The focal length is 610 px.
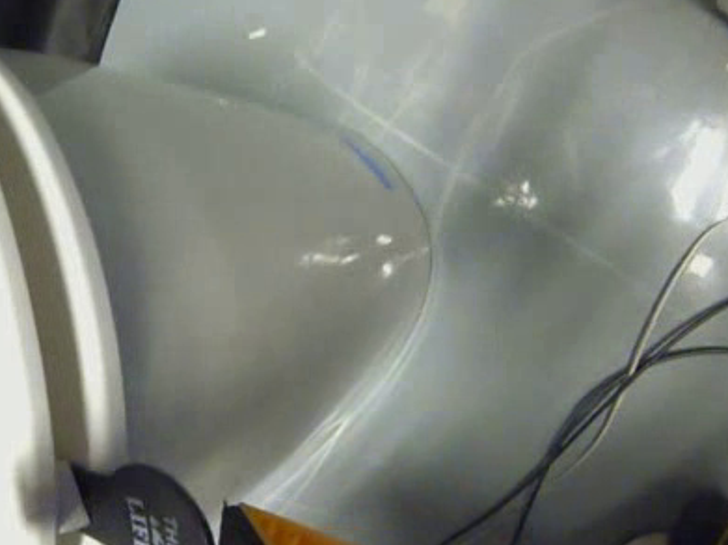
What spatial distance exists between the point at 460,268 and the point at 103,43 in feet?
1.556

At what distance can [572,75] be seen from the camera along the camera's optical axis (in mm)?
342

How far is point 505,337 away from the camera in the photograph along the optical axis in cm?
38.8

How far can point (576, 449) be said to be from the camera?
36.7 centimetres

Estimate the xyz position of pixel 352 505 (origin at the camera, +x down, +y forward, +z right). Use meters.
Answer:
(0.205, 0.456, 0.006)

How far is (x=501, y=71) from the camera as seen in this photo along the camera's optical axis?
365 mm

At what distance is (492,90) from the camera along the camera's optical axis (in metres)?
0.371

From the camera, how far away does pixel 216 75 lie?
1.595ft

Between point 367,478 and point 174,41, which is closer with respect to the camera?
point 367,478

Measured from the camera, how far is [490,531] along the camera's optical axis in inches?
15.84

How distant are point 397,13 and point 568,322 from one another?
25.0cm

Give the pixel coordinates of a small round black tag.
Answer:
(153, 527)

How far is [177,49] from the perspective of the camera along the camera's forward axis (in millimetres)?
506

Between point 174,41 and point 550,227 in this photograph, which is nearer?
point 550,227

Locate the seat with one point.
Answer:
(75,305)

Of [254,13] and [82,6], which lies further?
[82,6]

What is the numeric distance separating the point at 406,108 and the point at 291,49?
114 mm

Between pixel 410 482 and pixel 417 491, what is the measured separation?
0.010 metres

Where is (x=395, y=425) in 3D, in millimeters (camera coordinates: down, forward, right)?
(123, 435, 29)
